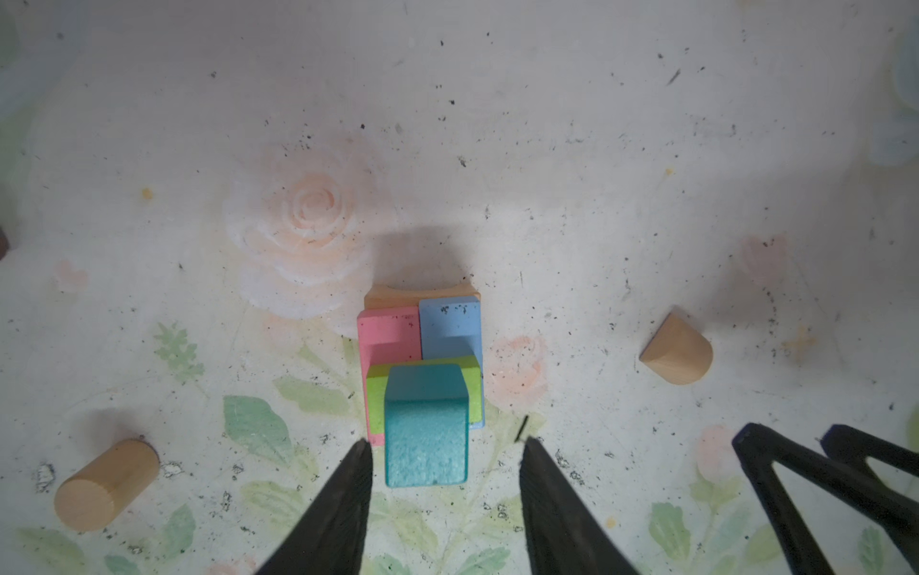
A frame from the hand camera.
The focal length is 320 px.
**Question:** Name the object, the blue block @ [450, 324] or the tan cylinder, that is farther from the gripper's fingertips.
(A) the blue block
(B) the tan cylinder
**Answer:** (B)

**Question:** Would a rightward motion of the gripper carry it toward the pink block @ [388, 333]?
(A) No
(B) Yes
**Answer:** (A)

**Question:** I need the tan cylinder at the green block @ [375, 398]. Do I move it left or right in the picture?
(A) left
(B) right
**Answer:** (B)

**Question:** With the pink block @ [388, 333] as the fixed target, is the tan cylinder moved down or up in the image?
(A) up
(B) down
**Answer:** (A)

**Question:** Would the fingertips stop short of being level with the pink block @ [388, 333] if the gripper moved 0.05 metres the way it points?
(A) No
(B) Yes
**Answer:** (B)

